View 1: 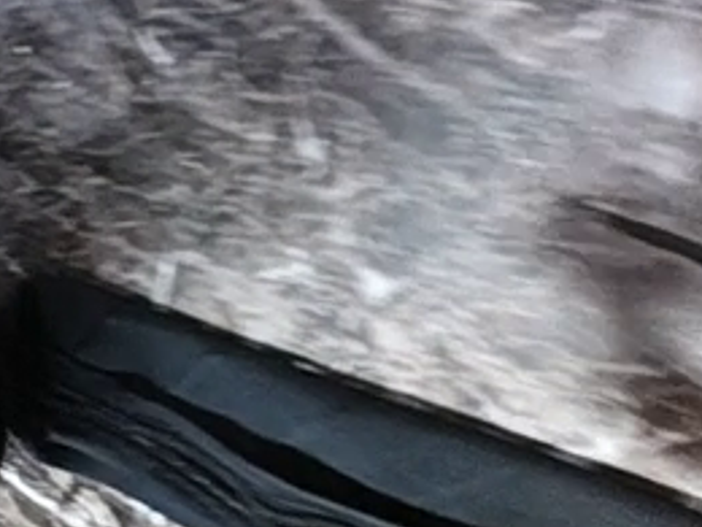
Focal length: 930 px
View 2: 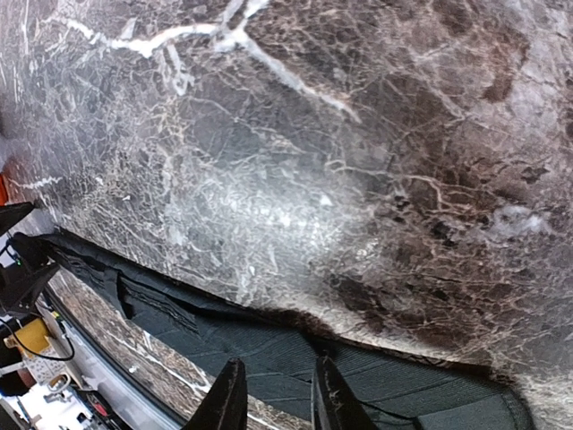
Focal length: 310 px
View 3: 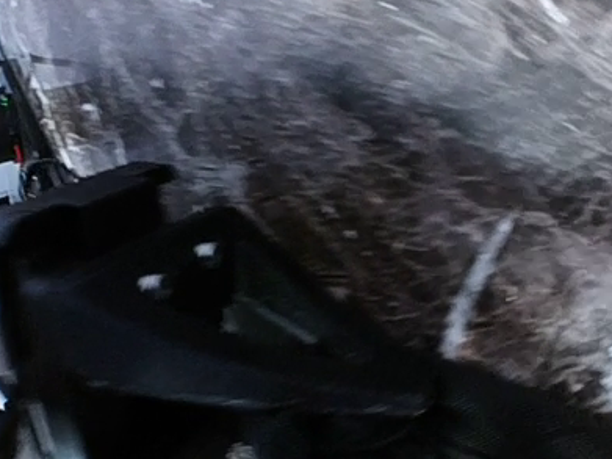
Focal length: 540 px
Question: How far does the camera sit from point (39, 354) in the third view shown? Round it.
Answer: 4 inches

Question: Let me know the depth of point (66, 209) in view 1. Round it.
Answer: 7 inches

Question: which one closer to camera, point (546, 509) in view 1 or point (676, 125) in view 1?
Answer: point (676, 125) in view 1

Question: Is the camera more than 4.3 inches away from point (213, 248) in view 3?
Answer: yes

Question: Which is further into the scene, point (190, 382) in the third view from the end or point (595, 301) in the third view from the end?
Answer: point (190, 382) in the third view from the end

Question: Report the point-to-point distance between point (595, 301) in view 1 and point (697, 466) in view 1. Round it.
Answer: 1 inch

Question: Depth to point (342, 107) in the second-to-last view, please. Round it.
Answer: 3 inches

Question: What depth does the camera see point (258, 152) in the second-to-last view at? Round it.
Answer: 4 inches

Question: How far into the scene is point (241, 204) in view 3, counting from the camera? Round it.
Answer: 7 inches

